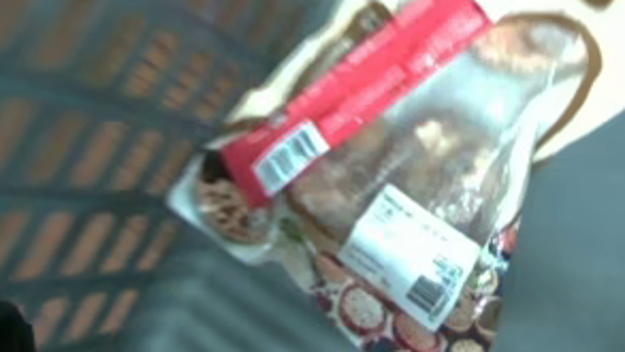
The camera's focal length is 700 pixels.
Judging from the image, how far is point x=591, y=282 from point x=259, y=195 in millimetres? Tell me briefly.
Looks like 144mm.

Estimate how far point x=186, y=60 lies from point x=239, y=276 in the physical scene. Use millimetres. Tell me briefly.
Around 115mm.

From the camera, how far is point x=591, y=282 in millimetres? Tell me briefly.
287mm.

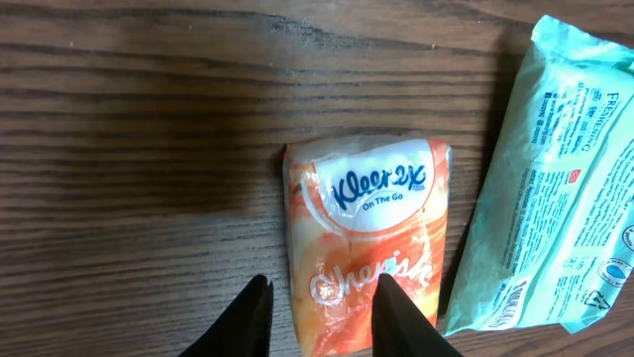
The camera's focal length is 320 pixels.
Judging from the image, how far is point x=328, y=201 from point x=608, y=259 in millimetres? Tell me briefly.
Looks like 130mm.

Estimate how far point x=140, y=68 lies from point x=212, y=190 in the physical scene. Use millimetres. Tell me briefly.
Around 44mm.

From the camera, how far is point x=328, y=201 in millimetres? Tell me briefly.
95mm.

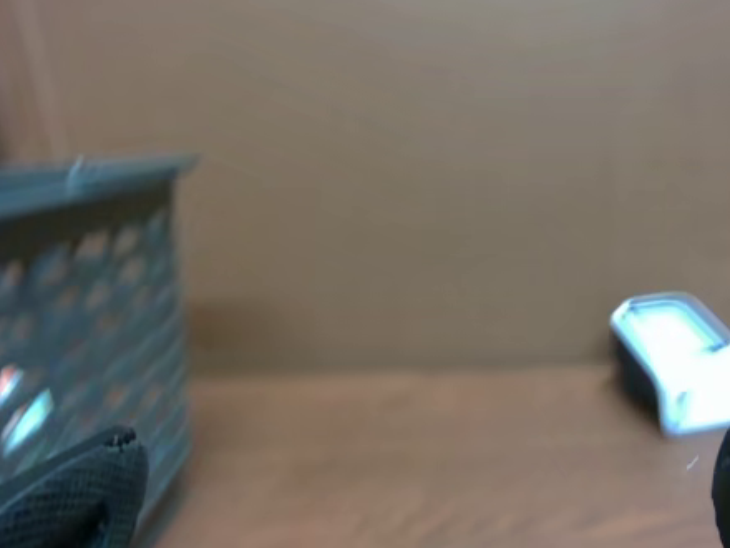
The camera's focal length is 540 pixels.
Judging from the image, how far is point x=309, y=346 from point x=4, y=357 in millimetres? Tell me briefly.
Looks like 437mm.

Estimate how far point x=674, y=241 lies from point x=357, y=48 in the physical scene. Use millimetres. Tell me briefly.
Around 412mm.

From the camera, how far is point x=276, y=484 in millimetres? Tell me briefly.
478mm.

